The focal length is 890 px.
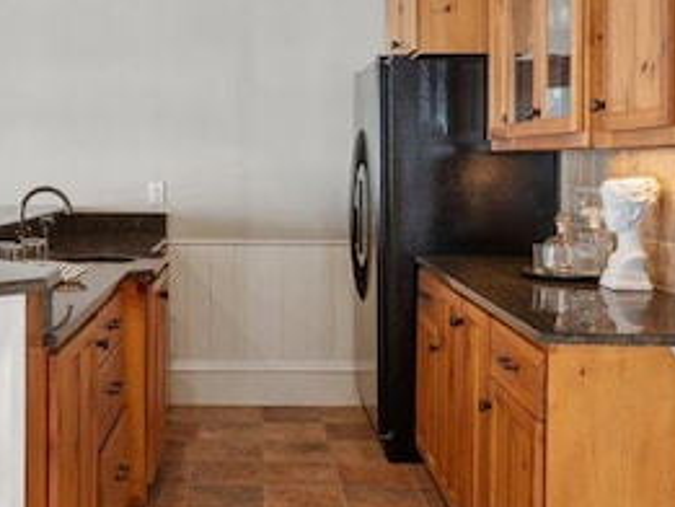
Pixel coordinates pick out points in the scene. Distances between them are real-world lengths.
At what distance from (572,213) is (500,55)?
648 mm

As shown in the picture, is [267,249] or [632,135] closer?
[632,135]

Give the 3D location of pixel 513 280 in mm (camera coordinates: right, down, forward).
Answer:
(553, 77, 2944)

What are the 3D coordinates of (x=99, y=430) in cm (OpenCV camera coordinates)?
(-68, 50, 253)

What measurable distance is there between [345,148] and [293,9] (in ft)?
2.55

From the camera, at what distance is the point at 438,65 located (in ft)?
11.8

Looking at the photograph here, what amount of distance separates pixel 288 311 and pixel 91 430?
2.31m

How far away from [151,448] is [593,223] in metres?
1.80

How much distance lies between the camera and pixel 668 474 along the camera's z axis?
223 centimetres

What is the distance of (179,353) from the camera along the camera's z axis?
463cm

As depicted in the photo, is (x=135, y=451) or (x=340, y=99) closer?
(x=135, y=451)

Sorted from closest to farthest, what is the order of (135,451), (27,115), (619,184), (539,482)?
1. (539,482)
2. (619,184)
3. (135,451)
4. (27,115)

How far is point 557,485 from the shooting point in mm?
2180

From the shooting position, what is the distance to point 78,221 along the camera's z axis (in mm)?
4226

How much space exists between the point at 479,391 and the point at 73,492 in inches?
46.8

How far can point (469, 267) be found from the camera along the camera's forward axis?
10.7 feet

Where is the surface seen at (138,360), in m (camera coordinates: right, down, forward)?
(-0.70, 0.37, 3.10)

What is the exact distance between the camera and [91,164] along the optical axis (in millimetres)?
4512

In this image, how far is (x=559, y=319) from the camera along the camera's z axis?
228cm

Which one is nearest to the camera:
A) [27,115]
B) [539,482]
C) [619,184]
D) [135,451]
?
[539,482]

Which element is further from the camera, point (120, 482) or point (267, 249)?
point (267, 249)

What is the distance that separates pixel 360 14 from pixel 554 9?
6.36 feet

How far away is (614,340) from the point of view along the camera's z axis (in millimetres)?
2130
